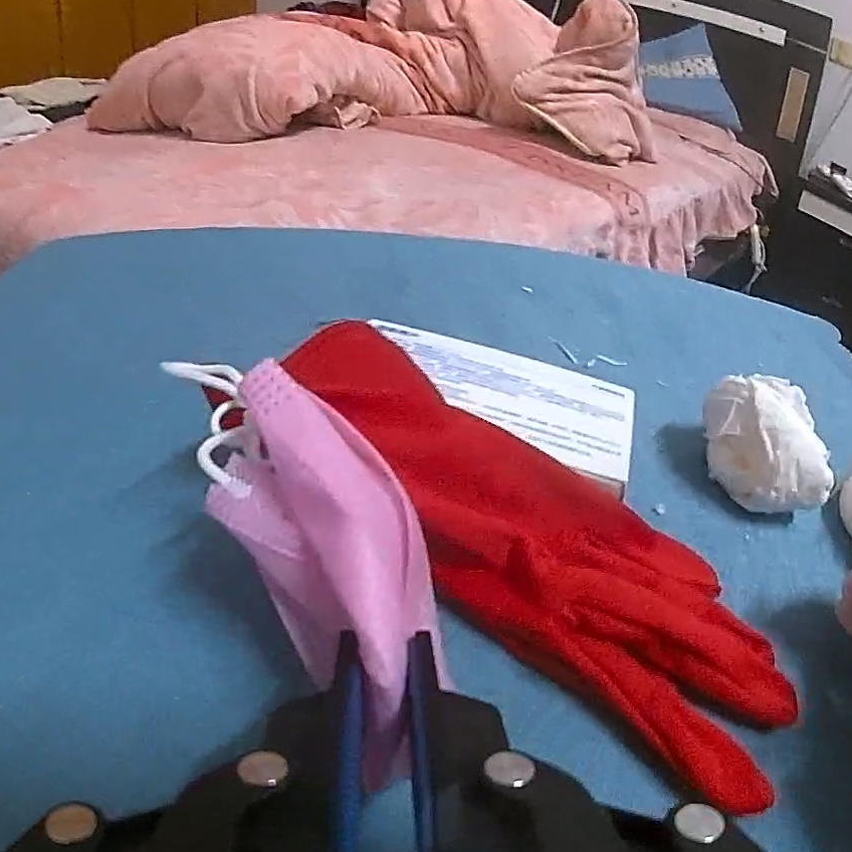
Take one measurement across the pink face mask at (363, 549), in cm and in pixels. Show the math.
Actual span ≈ 3.7 cm
Endpoints: (273, 602), (417, 519)
Apparent span = √((417 − 273)² + (602 − 519)²) = 166 px
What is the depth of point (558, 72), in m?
0.813
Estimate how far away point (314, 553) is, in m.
0.118
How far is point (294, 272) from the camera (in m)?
0.334
